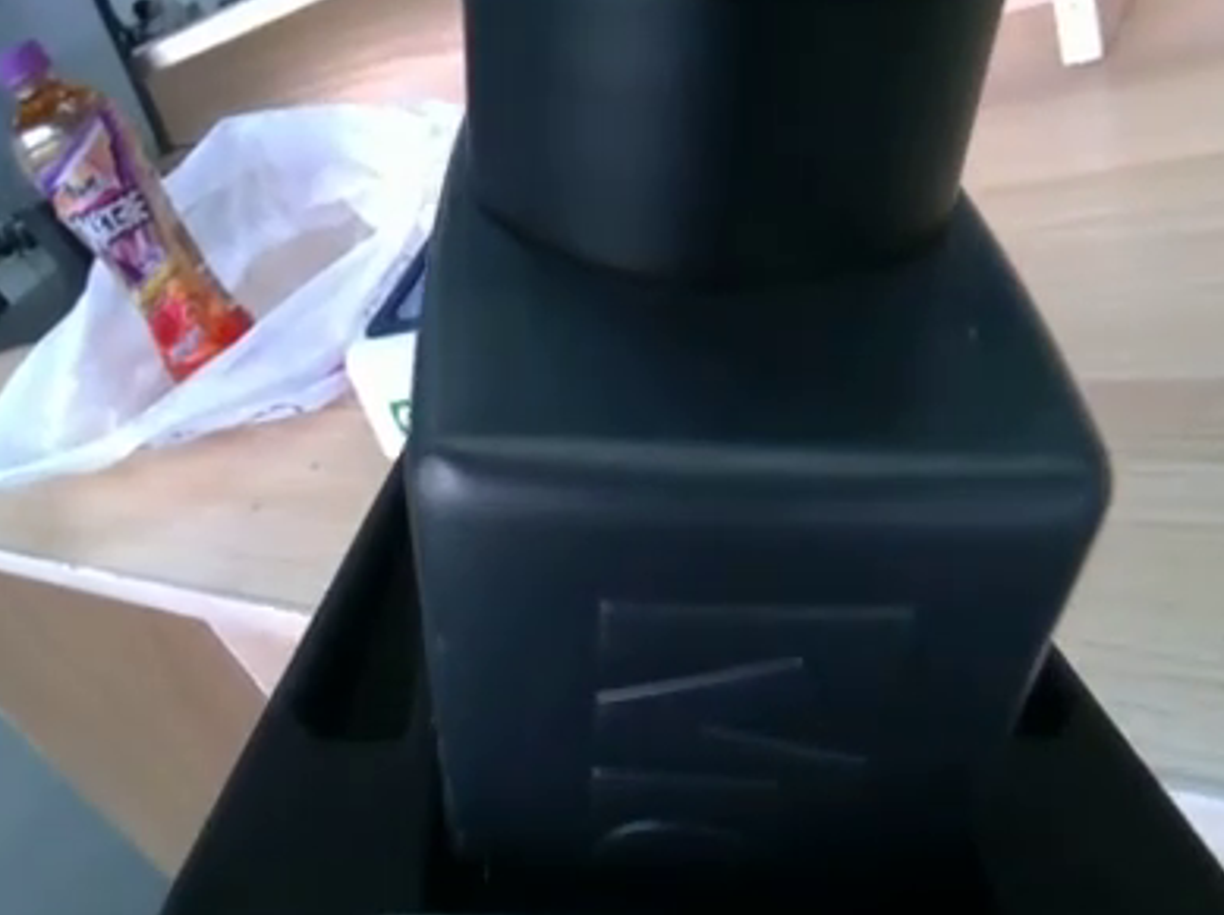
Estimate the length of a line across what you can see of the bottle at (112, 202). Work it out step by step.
True span ≈ 5.8 cm
Edges: (74, 230), (156, 171)
Apparent span = √((156 - 74)² + (230 - 171)²) = 101 px
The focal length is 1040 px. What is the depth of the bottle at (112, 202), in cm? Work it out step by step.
Depth = focal length × true span / apparent span = 1040 × 5.8 / 101 = 59.7 cm
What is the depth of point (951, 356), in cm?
6.0
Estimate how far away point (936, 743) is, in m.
0.065
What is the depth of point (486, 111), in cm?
6.6
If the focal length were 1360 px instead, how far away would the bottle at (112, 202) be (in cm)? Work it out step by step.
Depth = focal length × true span / apparent span = 1360 × 5.8 / 101 = 78.1 cm
